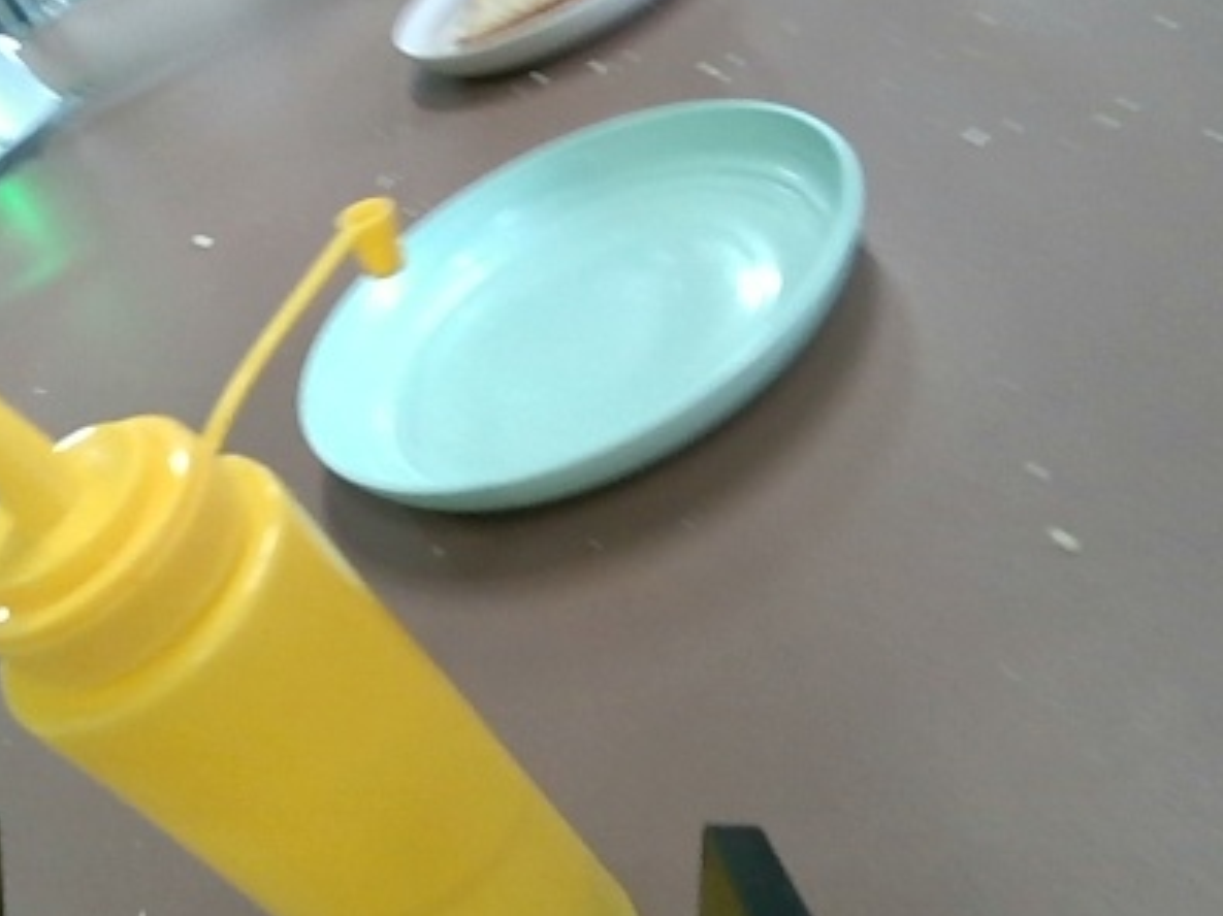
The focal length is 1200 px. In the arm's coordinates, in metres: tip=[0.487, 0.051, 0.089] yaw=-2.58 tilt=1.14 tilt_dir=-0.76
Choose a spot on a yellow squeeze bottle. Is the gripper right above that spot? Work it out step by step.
Yellow squeeze bottle: pixel (190, 642)
Going straight down, the gripper lands at: (362, 849)
Offset right in the image ≈ -0.002 m
Offset up in the image ≈ 0.007 m
Image right, in the arm's axes = (cos(yaw), sin(yaw)) = (cos(-2.58), sin(-2.58)) = (-0.846, -0.533)
Image up, in the arm's axes = (-sin(yaw), cos(yaw)) = (0.533, -0.846)
Move = offset right × image right + offset up × image up = -0.002 × (-0.846, -0.533) + 0.007 × (0.533, -0.846) = (0.005, -0.005) m
Goal = tip + move = (0.487, 0.051) + (0.005, -0.005) = (0.492, 0.046) m
Length of the move = √(0.005² + (-0.005)²) = 0.007 m
Lined up (within 0.02 m)? 0.007 < 0.02, so yes
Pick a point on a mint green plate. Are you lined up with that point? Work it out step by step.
Mint green plate: pixel (596, 301)
Going straight down, the gripper lands at: (362, 849)
Offset right in the image ≈ 0.029 m
Offset up in the image ≈ 0.266 m
Image right, in the arm's axes = (cos(yaw), sin(yaw)) = (cos(-2.58), sin(-2.58)) = (-0.846, -0.533)
Image up, in the arm's axes = (-sin(yaw), cos(yaw)) = (0.533, -0.846)
Move = offset right × image right + offset up × image up = 0.029 × (-0.846, -0.533) + 0.266 × (0.533, -0.846) = (0.117, -0.240) m
Goal = tip + move = (0.487, 0.051) + (0.117, -0.240) = (0.604, -0.189) m
Length of the move = √(0.117² + (-0.240)²) = 0.267 m
Lined up (within 0.02 m)? 0.267 ≥ 0.02, so no
